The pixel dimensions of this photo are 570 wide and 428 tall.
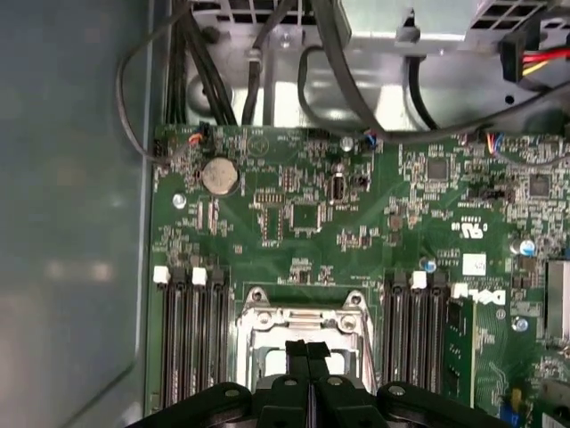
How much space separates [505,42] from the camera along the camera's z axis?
16.1cm

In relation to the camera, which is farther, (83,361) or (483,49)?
(483,49)

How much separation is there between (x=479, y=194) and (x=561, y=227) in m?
0.05

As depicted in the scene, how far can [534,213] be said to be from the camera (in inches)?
7.77

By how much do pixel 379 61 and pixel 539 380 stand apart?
20.5 centimetres

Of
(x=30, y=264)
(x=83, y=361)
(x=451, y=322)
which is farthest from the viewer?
(x=451, y=322)

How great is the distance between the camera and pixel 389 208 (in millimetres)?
200

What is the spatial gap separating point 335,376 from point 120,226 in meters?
0.12

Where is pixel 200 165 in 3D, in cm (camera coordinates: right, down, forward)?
(-4.7, -3.0, 19.6)

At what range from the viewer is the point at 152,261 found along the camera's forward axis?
201 mm

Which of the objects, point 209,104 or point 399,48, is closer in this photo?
point 399,48

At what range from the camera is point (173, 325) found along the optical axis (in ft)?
0.65

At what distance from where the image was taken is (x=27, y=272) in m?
0.11

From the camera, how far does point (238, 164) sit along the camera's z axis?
0.20 m

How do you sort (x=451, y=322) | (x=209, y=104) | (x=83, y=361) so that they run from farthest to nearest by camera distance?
(x=209, y=104), (x=451, y=322), (x=83, y=361)

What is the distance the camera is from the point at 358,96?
5.81 inches

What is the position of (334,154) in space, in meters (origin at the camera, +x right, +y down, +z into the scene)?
(0.028, -0.036, 0.200)

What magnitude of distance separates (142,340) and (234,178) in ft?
0.34

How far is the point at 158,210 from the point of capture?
0.663 feet

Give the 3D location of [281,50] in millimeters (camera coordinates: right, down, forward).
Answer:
(-2, -103, 215)

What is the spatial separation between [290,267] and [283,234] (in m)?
0.02

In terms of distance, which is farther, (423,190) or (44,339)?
(423,190)

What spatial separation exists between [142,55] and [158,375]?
176 millimetres
